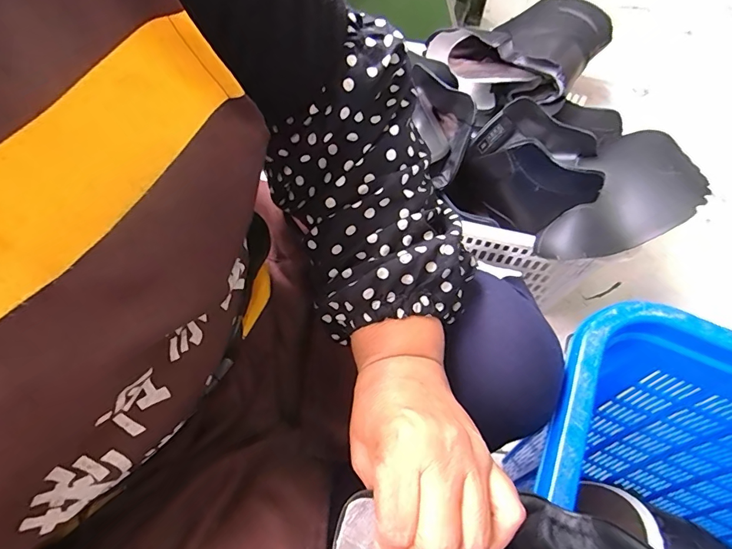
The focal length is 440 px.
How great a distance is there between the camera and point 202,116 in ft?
0.62

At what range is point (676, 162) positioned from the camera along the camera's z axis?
59.0 centimetres

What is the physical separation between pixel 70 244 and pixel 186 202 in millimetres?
50

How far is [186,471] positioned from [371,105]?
0.906 ft

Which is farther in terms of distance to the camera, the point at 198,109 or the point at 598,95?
the point at 598,95

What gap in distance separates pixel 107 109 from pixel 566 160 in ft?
2.02

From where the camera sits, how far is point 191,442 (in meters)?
0.30

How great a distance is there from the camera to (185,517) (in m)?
0.28

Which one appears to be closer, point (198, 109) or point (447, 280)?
point (198, 109)

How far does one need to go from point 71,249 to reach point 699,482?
708mm

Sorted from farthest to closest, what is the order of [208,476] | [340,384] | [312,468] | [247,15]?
[340,384], [312,468], [208,476], [247,15]

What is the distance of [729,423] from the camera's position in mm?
448

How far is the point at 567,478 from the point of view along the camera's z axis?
32.0 cm

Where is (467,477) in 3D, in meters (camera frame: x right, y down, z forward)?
(0.052, 0.104, 0.226)

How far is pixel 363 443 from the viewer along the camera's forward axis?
25.4 centimetres

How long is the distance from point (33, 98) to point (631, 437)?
0.65m

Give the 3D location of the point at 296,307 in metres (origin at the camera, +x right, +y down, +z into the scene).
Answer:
(-0.058, 0.028, 0.362)

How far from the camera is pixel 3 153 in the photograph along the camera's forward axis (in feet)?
0.43

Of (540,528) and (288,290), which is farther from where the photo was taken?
(288,290)

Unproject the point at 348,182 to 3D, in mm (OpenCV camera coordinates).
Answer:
(-12, -62, 297)

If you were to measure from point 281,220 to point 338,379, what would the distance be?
0.475ft

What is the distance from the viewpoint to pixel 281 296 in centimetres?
36.0

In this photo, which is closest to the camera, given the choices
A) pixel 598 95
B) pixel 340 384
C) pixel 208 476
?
pixel 208 476
